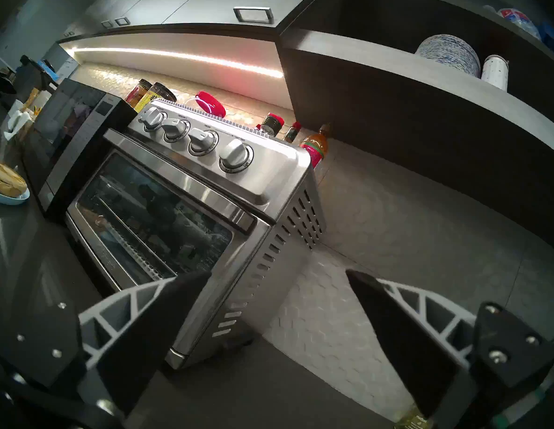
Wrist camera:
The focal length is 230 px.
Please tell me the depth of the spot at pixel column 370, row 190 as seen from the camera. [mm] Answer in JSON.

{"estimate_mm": 640}

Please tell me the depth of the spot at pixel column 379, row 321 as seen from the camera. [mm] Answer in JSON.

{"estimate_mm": 85}

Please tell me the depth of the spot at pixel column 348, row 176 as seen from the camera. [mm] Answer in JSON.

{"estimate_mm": 669}

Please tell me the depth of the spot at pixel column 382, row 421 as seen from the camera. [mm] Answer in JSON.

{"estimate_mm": 432}

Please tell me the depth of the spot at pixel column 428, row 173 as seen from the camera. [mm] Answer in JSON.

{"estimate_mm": 594}

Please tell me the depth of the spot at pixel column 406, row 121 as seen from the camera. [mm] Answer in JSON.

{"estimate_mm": 483}

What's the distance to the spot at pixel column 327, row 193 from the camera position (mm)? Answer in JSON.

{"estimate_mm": 670}

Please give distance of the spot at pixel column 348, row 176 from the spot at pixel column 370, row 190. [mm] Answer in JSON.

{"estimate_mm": 76}

